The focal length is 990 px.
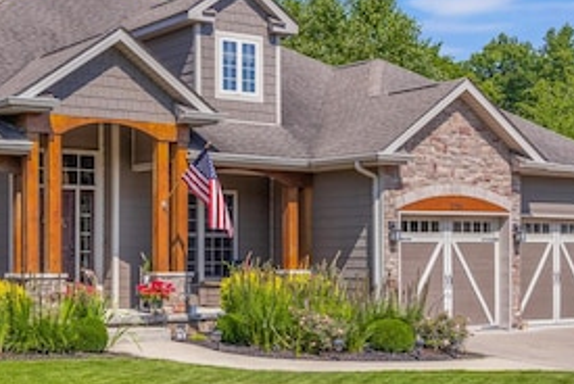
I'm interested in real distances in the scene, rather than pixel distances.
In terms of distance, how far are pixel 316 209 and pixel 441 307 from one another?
3097 millimetres

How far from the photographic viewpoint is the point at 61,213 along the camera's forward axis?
17.8 metres

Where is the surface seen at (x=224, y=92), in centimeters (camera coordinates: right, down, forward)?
(-131, -206, 2055)

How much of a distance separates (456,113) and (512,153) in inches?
65.9

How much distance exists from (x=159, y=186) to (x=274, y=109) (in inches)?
177

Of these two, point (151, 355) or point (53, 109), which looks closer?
point (151, 355)

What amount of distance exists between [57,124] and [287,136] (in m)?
5.86

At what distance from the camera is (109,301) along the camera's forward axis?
1817 centimetres

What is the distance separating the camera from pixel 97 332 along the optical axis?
43.6 ft

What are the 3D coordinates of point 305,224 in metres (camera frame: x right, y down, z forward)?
(0.36, 0.66, 20.34)

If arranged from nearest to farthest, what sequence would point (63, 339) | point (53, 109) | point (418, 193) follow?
point (63, 339) → point (53, 109) → point (418, 193)

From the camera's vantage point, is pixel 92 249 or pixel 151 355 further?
pixel 92 249

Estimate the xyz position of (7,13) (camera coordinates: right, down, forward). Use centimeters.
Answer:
(-579, -372, 1997)

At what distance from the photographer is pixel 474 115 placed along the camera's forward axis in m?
20.2

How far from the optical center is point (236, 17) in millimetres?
20408

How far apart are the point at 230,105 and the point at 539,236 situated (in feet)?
23.8

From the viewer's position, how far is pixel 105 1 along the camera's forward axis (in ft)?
71.8

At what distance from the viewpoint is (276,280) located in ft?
52.3

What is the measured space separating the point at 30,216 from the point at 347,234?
645 cm

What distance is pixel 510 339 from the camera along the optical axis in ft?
62.7

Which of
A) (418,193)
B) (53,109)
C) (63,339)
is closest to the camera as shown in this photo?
(63,339)

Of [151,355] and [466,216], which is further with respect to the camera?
[466,216]

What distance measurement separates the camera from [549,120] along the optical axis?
162 ft
